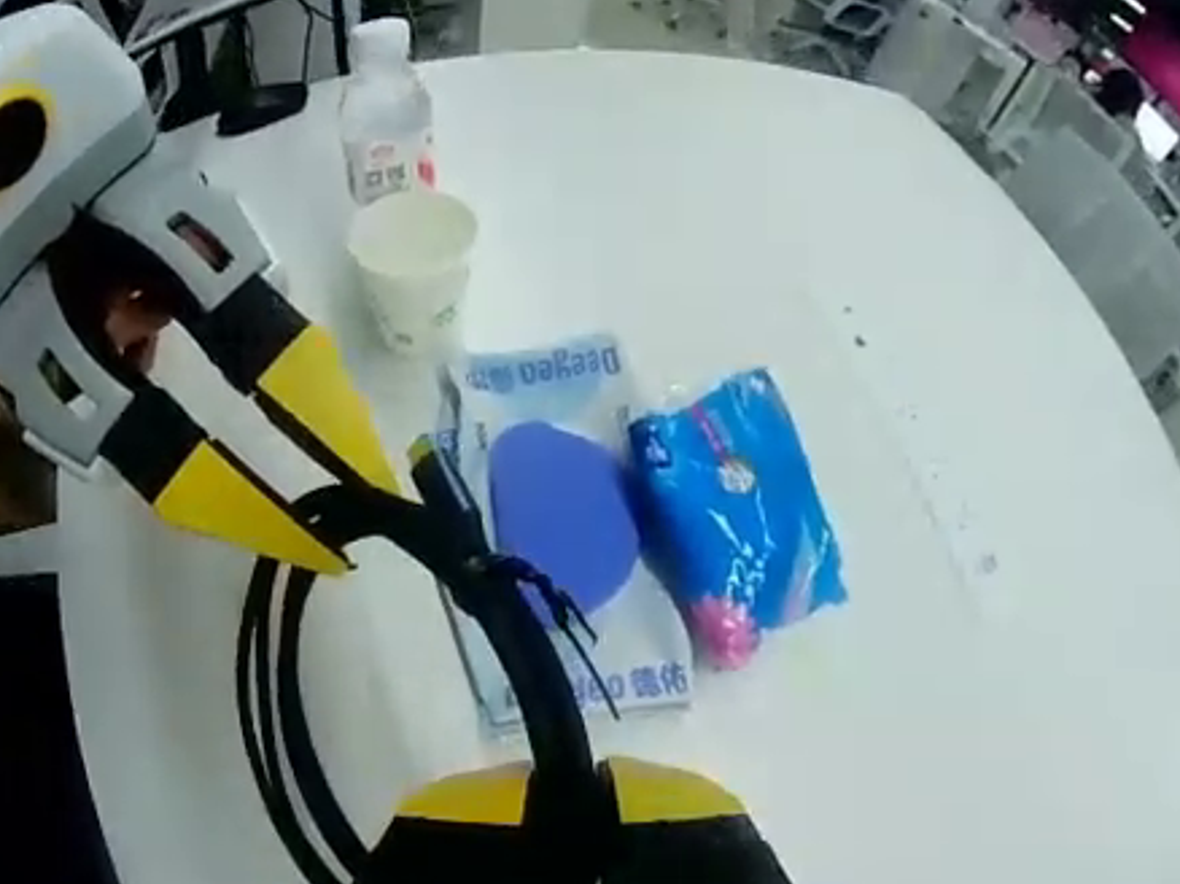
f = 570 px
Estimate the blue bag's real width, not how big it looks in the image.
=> About 89 mm
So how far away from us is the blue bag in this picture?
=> About 262 mm
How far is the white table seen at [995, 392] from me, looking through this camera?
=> About 403 mm
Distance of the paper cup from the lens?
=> About 260 mm
